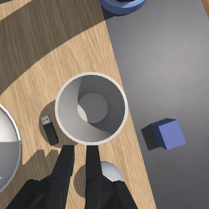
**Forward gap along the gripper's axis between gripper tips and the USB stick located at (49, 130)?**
10.4 centimeters

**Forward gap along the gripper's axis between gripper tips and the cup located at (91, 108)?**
11.8 centimeters

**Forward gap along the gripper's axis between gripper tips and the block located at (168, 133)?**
7.8 centimeters

